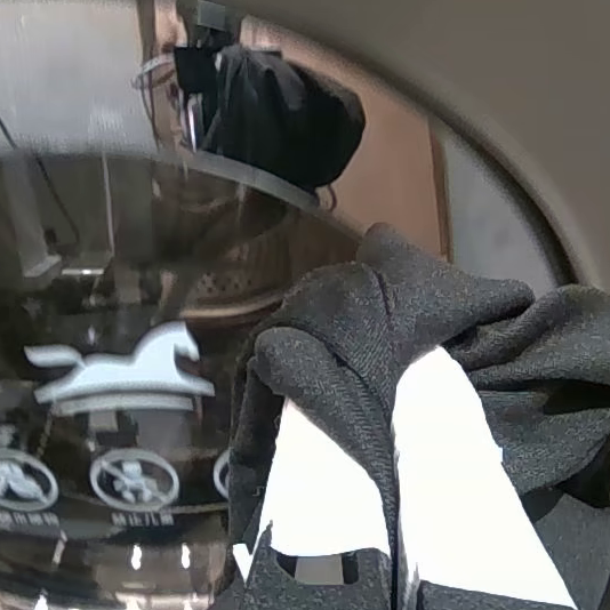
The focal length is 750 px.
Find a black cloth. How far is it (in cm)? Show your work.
Location: (285, 126)
Endpoints: (215, 92), (357, 148)
Apparent span = √((357 − 215)² + (148 − 92)²) = 153 px
Real span ≈ 6.1 cm
Depth = focal length × real span ÷ apparent span = 750 × 6.1 ÷ 153 = 29.9 cm
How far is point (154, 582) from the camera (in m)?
0.547
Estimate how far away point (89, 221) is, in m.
0.334
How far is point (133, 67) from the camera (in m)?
0.280
